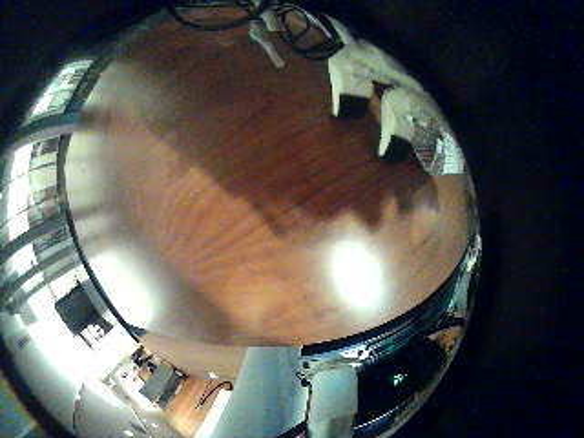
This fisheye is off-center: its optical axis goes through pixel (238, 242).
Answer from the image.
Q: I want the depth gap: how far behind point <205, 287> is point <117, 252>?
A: I'd say 41 mm.
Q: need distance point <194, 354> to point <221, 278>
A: ~2462 mm
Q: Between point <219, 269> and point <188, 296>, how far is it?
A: Best guess: 57 mm.
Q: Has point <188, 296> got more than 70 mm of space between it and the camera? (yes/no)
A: Yes
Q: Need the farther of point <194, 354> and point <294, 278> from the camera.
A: That's point <194, 354>.
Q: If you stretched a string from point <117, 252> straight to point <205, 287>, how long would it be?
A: About 151 mm.
